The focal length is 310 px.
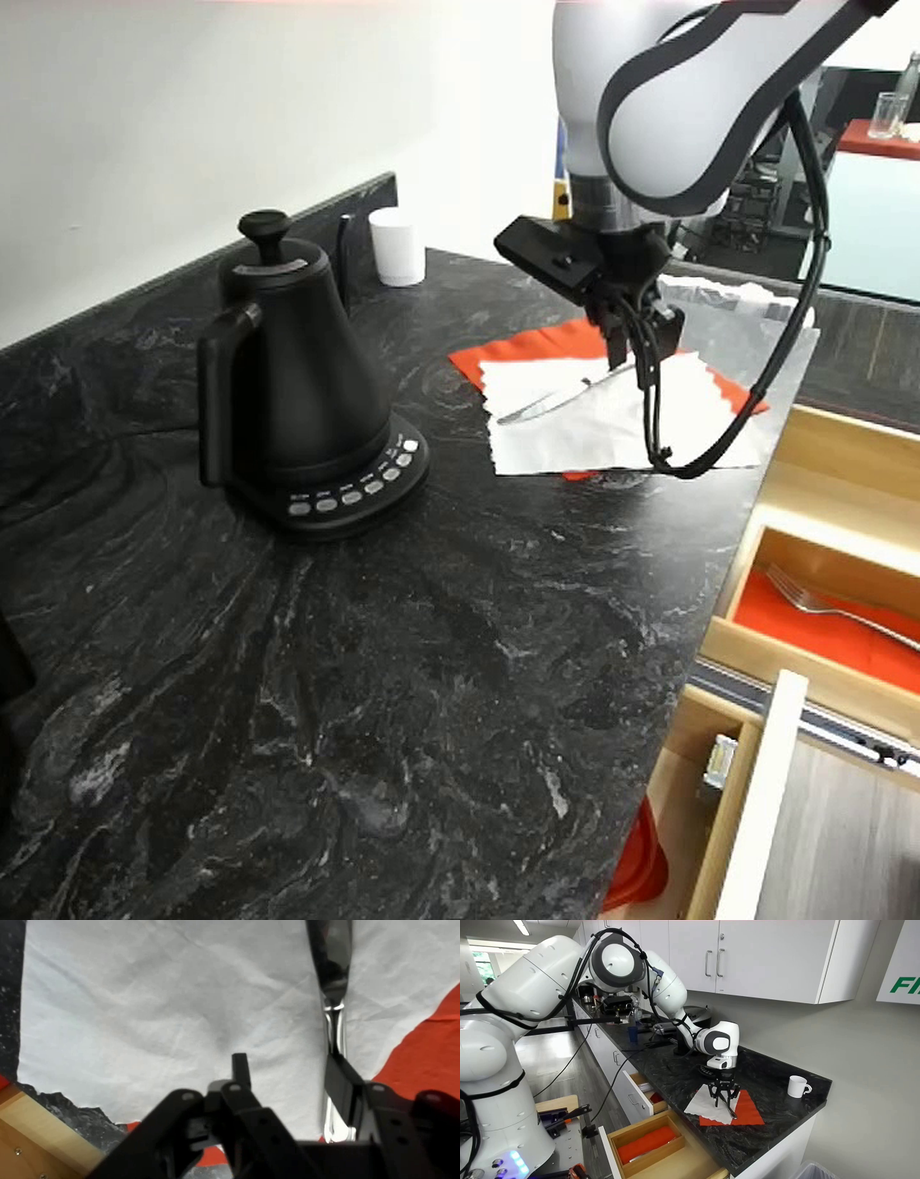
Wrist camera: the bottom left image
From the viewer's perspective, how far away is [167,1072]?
187 millimetres

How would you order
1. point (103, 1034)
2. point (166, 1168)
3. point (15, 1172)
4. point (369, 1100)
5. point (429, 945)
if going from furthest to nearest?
1. point (15, 1172)
2. point (103, 1034)
3. point (429, 945)
4. point (369, 1100)
5. point (166, 1168)

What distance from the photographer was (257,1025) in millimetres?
168

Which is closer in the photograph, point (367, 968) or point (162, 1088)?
point (367, 968)

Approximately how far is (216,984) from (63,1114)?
0.462ft

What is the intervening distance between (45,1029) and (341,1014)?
16.1cm

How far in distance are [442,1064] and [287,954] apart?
4.48 inches

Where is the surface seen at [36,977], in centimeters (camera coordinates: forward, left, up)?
(15.8, 9.8, 3.6)

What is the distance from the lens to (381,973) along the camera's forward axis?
14.9 centimetres

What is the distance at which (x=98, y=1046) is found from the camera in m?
0.18

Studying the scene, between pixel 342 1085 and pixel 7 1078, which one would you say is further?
pixel 7 1078

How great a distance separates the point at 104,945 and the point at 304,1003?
102mm

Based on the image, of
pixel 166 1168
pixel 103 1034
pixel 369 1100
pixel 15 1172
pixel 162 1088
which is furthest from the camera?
pixel 15 1172

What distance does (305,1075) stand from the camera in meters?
0.19

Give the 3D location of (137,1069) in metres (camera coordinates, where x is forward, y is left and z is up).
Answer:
(0.187, 0.055, -0.012)

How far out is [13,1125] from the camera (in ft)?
1.48

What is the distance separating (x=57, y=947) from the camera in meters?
0.15

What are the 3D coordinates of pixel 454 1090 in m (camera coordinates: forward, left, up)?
(0.189, -0.135, -0.024)

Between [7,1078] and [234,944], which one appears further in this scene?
[7,1078]

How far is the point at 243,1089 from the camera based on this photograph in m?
0.12

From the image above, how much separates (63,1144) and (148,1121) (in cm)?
44.4

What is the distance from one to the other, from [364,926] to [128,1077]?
15.0cm

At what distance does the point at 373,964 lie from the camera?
147 mm
